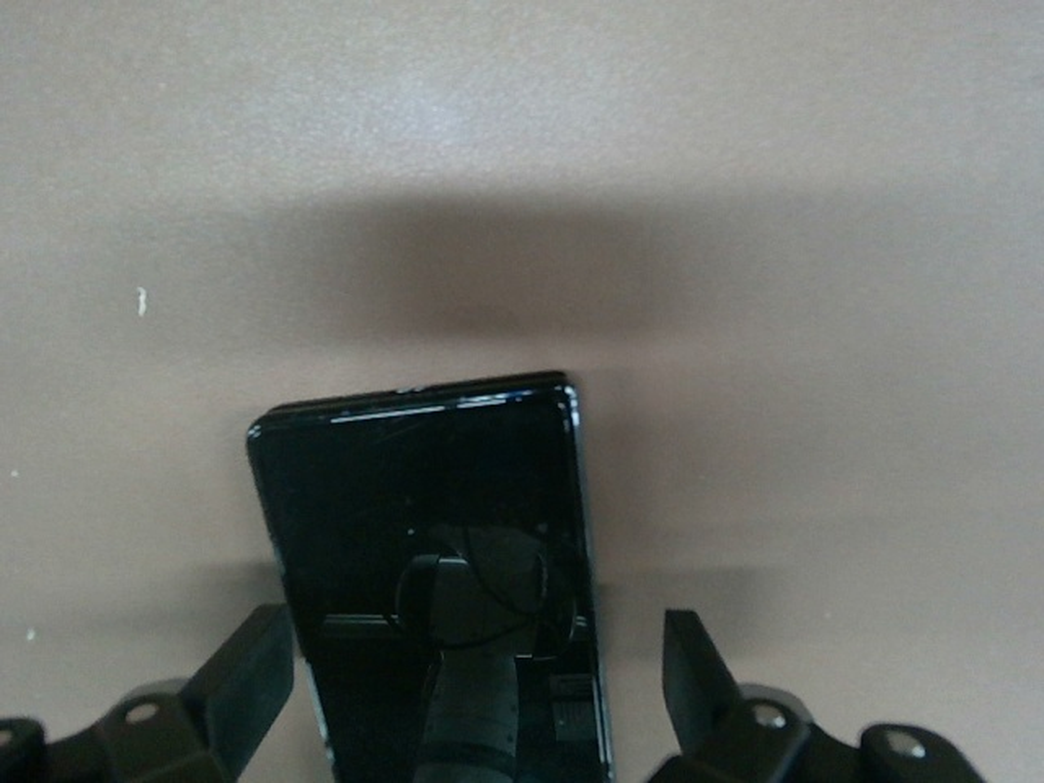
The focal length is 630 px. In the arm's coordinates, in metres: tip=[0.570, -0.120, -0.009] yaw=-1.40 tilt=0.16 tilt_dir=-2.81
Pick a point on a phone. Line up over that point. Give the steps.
Phone: at (426, 524)
Going straight down, the gripper lands at: (484, 623)
Offset right in the picture ≈ -0.012 m
Offset up in the picture ≈ 0.038 m
Picture right, in the arm's axes = (cos(yaw), sin(yaw)) = (cos(-1.40), sin(-1.40)) = (0.170, -0.985)
Picture up, in the arm's axes = (-sin(yaw), cos(yaw)) = (0.985, 0.170)
Move = offset right * picture right + offset up * picture up = -0.012 * (0.170, -0.985) + 0.038 * (0.985, 0.170) = (0.035, 0.018) m
Target = tip + move = (0.570, -0.120) + (0.035, 0.018) = (0.605, -0.102) m
Length of the move = sqrt(0.035^2 + 0.018^2) = 0.039 m
Lined up to begin with (within 0.02 m)? 0.039 >= 0.02, so no
